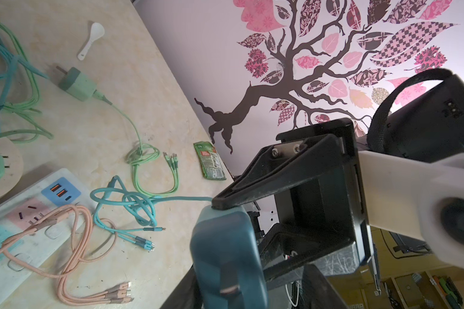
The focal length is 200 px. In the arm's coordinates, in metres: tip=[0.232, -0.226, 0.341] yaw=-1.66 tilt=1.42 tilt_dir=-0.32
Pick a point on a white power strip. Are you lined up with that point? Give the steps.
White power strip: pixel (62, 183)
Going straight down, the gripper lands: below the image
Offset right in the image ≈ -0.055 m
Offset up in the image ≈ 0.170 m
Image right, in the arm's axes = (cos(yaw), sin(yaw)) = (cos(-1.66), sin(-1.66)) = (-0.089, -0.996)
Image up, in the arm's axes = (-sin(yaw), cos(yaw)) = (0.996, -0.089)
Move = offset right * image right + offset up * image up = -0.055 * (-0.089, -0.996) + 0.170 * (0.996, -0.089) = (0.174, 0.040) m
New position = tip + move = (0.232, -0.226) + (0.174, 0.040) = (0.406, -0.186) m
Distance to move = sqrt(0.174^2 + 0.040^2) = 0.179 m
Lined up (within 0.02 m)? 0.179 >= 0.02, so no
